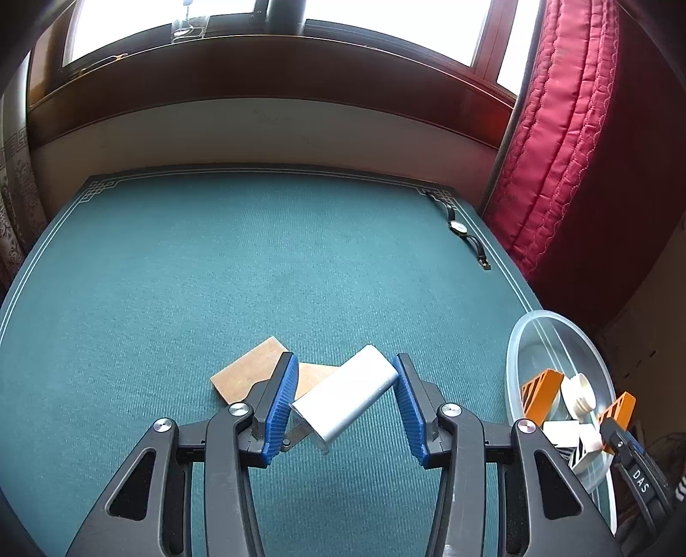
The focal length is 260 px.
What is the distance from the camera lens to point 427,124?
0.40 metres

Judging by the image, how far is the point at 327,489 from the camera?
138mm

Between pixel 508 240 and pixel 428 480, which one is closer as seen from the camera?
pixel 428 480

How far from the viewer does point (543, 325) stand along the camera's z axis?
256mm

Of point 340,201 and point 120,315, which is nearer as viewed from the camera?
point 120,315

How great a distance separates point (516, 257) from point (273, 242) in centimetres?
39.1

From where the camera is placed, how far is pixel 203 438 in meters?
0.07

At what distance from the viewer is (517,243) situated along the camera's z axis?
38.1 cm

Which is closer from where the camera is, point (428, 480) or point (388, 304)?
point (428, 480)

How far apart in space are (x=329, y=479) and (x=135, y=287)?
0.24 metres

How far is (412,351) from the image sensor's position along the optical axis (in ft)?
0.74

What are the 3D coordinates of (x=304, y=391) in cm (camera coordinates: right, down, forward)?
(-2.4, 6.3, 15.4)

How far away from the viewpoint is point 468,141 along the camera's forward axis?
43.4cm

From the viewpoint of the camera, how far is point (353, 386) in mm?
103

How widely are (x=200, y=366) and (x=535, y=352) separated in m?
0.35

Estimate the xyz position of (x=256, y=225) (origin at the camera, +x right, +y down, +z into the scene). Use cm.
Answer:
(-10.3, -7.6, 29.4)

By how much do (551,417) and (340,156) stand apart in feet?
1.63

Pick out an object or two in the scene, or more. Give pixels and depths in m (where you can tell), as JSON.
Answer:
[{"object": "wristwatch", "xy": [465, 232], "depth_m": 0.377}, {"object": "red quilted mattress", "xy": [570, 129]}, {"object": "silver metal block", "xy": [345, 399], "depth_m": 0.099}]
